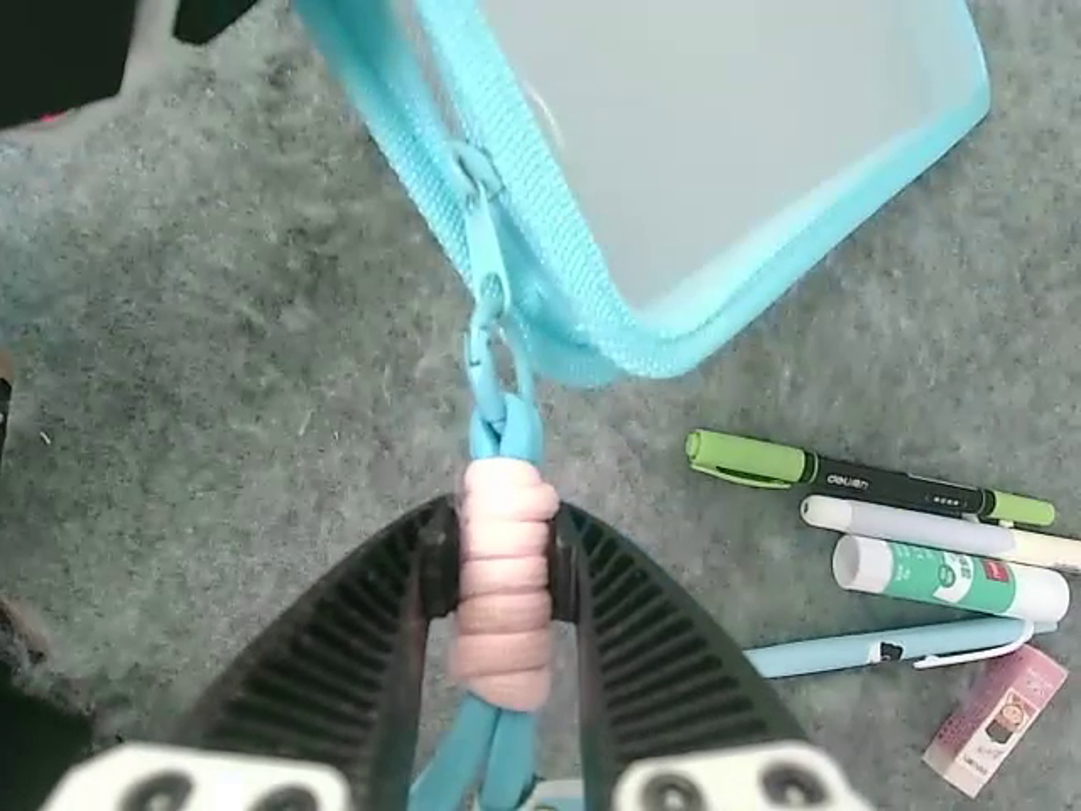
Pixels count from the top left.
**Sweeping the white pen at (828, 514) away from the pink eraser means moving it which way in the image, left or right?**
Left

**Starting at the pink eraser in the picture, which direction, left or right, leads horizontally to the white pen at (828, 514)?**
Left

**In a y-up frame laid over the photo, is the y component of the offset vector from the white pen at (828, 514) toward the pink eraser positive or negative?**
Negative

